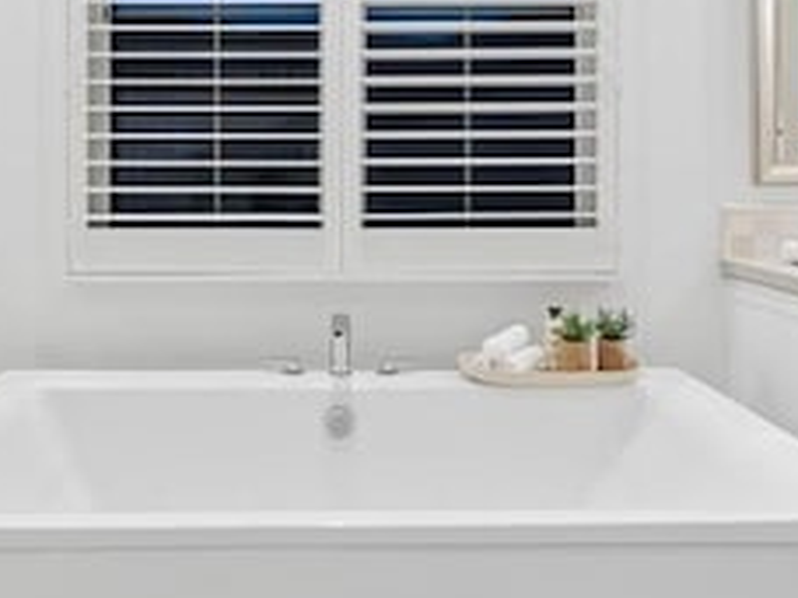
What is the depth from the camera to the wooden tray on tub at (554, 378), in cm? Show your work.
Edge pixels: (457, 368), (633, 382)
True size across the view: about 38.4 cm
Apparent size = sqrt((633 - 457)^2 + (382 - 368)^2) = 177 px
Focal length: about 1230 px
Distance from the camera = focal length * true size / apparent size = 1230 * 38.4 / 177 = 266.8 cm
